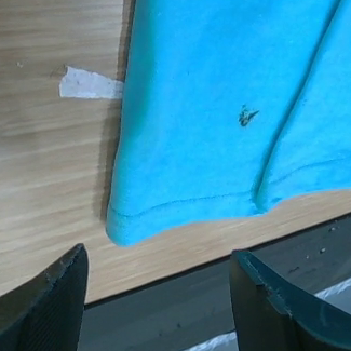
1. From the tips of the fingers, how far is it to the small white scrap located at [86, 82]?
The small white scrap located at [86, 82] is 7.1 centimetres away.
